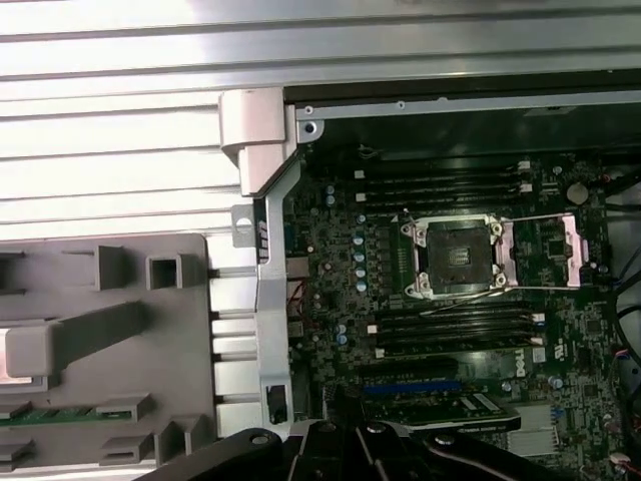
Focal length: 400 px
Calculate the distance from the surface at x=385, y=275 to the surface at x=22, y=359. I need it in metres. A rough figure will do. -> about 0.27 metres
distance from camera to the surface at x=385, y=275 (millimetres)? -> about 357 millimetres
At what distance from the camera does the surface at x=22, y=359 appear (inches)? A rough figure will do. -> about 9 inches
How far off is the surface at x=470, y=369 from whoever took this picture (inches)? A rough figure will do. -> about 14 inches
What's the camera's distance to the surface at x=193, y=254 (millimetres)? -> about 373 millimetres
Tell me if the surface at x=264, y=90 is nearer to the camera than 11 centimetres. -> no
